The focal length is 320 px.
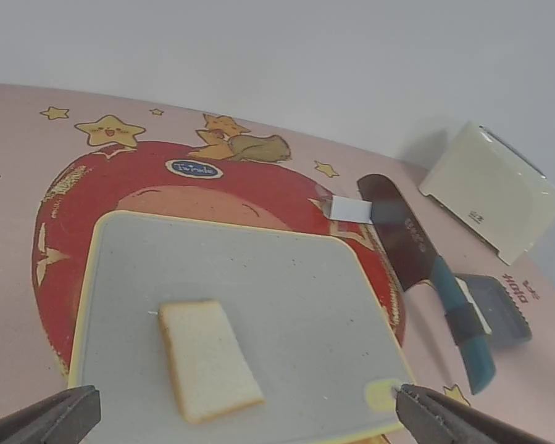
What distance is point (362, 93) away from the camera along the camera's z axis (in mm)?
552

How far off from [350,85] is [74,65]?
0.442 meters

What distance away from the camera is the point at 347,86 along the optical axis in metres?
0.534

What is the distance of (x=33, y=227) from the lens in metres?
0.213

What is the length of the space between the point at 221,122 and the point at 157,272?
0.321 m

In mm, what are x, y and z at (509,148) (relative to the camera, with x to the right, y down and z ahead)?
(405, -130, 494)

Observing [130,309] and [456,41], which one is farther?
[456,41]

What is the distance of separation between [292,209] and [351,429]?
9.44 inches

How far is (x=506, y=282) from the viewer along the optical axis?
47.4 cm

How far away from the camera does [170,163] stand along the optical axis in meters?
0.352

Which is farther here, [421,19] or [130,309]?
[421,19]

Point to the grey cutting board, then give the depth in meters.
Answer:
(300, 295), 0.274 meters

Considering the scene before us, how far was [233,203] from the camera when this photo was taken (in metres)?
0.339

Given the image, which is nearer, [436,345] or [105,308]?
[105,308]

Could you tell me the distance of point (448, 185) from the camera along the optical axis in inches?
21.98

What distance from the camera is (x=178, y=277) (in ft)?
0.775

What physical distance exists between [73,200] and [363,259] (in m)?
0.300

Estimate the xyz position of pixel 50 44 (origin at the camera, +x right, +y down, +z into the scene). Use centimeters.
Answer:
(-30.5, -25.3, 34.3)
